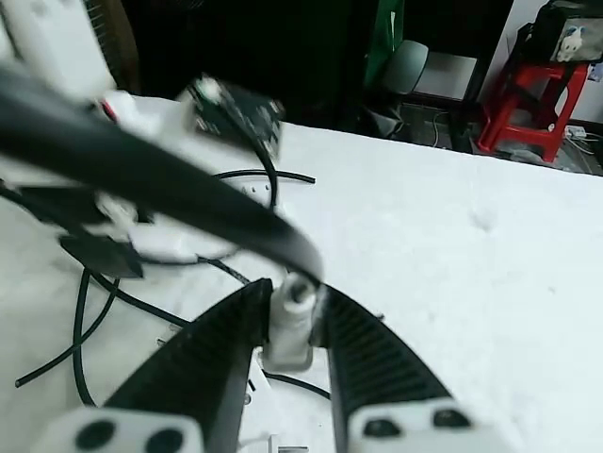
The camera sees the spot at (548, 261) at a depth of 36.5 cm.
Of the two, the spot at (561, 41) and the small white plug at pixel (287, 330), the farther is the spot at (561, 41).
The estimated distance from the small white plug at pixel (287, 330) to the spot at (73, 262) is 25.3 cm.
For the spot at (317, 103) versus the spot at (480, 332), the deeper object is the spot at (317, 103).
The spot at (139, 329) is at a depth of 27.9 cm.
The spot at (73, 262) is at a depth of 31.4 cm.
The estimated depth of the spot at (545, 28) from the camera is 160.4 cm.
